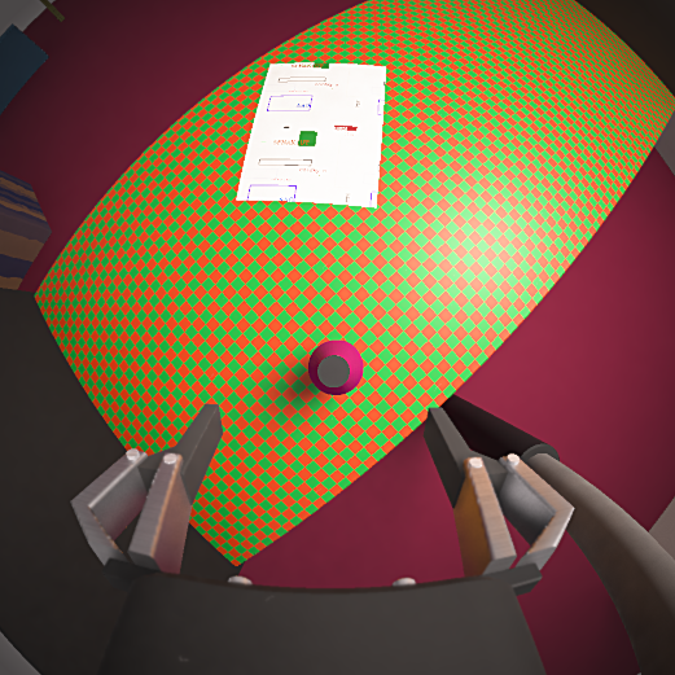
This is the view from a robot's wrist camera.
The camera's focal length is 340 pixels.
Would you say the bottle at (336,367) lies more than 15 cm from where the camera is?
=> Yes
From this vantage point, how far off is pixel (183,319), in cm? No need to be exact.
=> Approximately 47 cm
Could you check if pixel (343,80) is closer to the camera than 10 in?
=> No
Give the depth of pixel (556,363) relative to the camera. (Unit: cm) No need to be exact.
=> Approximately 108 cm
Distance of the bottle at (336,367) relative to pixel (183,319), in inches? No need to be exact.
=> Approximately 11 in
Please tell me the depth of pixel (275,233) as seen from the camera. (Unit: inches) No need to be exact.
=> Approximately 18 in
